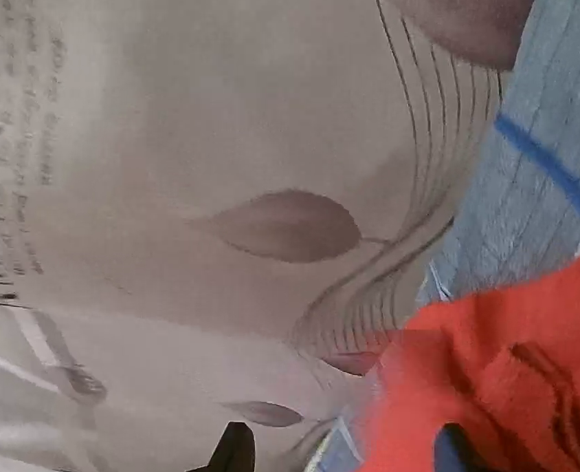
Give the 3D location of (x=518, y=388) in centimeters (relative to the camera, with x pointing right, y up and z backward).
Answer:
(6.7, -4.2, -10.4)

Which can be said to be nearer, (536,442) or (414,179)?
(536,442)

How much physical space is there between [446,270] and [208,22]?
180 mm

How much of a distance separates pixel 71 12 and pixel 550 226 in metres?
0.24

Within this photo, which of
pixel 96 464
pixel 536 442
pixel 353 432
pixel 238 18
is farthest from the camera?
pixel 96 464

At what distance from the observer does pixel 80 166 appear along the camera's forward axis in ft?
0.69

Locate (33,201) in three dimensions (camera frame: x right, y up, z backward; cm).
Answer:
(-15.0, 2.7, -21.5)

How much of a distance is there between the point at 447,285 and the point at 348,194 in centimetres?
7.5

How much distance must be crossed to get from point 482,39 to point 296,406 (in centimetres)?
38.2

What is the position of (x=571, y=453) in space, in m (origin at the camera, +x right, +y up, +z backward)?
(0.072, -0.053, -0.080)

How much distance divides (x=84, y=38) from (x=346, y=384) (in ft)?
1.16

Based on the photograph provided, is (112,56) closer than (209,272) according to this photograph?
Yes

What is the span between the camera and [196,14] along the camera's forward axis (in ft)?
0.57

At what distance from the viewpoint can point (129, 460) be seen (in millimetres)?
497

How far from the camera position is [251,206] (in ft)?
0.76

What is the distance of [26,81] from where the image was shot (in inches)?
7.52

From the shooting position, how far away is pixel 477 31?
0.17m

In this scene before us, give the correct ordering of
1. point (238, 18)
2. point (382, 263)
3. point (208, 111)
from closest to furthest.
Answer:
1. point (238, 18)
2. point (208, 111)
3. point (382, 263)

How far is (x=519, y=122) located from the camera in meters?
0.16

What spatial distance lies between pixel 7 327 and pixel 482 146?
1.486ft

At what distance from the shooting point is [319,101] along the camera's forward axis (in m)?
0.20

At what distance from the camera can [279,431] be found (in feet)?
1.50
